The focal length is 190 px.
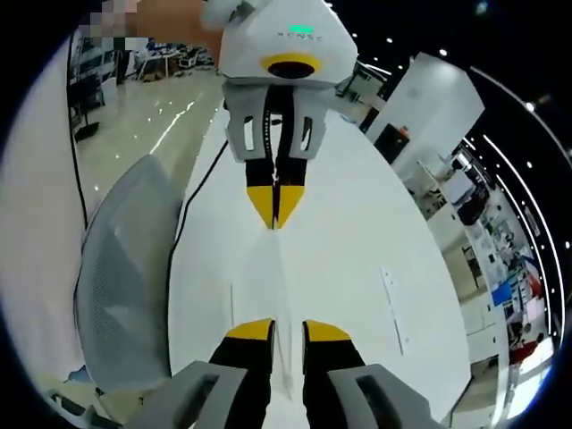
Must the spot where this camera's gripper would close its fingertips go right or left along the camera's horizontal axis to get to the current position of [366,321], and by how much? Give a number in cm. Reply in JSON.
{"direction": "right", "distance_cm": 19.8}

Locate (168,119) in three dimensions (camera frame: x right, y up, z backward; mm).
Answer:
(-1864, 1751, -2176)

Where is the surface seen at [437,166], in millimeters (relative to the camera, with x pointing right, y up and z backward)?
(2037, 859, -1849)

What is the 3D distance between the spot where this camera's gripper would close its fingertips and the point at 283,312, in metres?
0.271

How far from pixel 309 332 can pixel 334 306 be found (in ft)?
1.213

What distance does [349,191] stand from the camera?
28.78 inches

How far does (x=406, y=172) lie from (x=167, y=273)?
3.150 metres

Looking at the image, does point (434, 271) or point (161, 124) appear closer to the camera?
point (434, 271)

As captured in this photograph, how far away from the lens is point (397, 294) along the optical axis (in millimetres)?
511

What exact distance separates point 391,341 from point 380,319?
8.3 centimetres

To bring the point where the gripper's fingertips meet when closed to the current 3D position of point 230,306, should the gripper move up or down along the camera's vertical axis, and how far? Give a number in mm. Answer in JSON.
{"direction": "down", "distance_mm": 94}

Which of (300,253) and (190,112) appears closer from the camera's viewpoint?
(300,253)

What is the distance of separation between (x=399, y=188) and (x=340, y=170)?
0.510m

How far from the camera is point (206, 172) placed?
1.688ft

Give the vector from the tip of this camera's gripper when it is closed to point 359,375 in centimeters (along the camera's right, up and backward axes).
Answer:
(1.5, 0.3, 7.9)

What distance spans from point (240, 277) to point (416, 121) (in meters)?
3.106

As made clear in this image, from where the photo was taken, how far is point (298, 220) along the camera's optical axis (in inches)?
21.16

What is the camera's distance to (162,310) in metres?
0.290

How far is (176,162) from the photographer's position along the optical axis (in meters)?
1.777

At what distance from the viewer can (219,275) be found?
1.206ft

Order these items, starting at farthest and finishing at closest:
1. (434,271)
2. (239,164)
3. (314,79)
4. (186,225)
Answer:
(434,271), (239,164), (186,225), (314,79)

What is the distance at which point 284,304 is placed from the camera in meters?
0.383

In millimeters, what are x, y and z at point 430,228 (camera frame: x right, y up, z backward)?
(1895, 24, -1976)

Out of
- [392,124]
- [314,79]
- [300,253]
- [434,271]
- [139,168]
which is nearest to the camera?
[314,79]

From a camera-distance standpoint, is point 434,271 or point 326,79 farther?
point 434,271

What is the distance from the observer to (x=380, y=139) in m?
2.404

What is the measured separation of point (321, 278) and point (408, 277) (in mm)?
391
